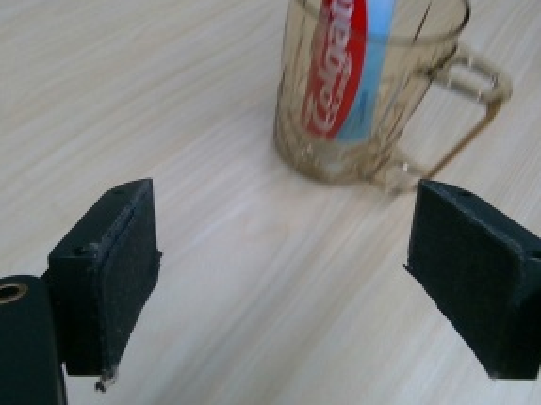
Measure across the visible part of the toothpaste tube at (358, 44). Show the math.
Physical size ~ 2.8 cm
Edge pixels: (316, 37), (383, 49)
Apparent size = sqrt((383 - 316)**2 + (49 - 37)**2) = 68 px
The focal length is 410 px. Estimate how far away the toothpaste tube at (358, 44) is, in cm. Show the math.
Distance from the camera = focal length * physical size / apparent size = 410 * 2.8 / 68 = 16.9 cm
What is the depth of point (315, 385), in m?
0.175
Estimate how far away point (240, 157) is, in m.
0.247
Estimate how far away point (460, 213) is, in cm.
8.1
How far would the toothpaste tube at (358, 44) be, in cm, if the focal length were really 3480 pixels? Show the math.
Distance from the camera = focal length * physical size / apparent size = 3480 * 2.8 / 68 = 143.3 cm
